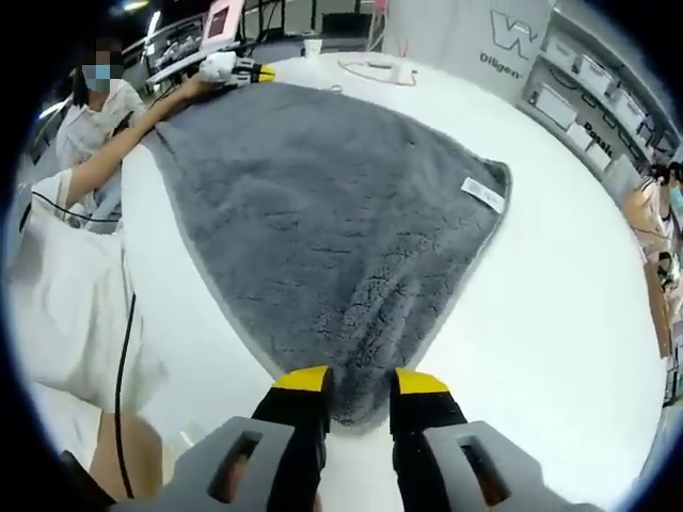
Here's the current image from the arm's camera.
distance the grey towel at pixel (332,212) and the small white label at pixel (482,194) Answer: 164 mm or so.
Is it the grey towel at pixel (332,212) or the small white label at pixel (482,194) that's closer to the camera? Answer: That's the grey towel.
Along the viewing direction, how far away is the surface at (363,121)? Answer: The camera is 262 mm from the surface at (363,121).
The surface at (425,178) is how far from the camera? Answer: The surface at (425,178) sits about 205 mm away.
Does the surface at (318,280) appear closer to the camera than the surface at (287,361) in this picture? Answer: nope
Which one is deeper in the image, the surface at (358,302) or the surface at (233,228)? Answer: The surface at (233,228) sits farther back.
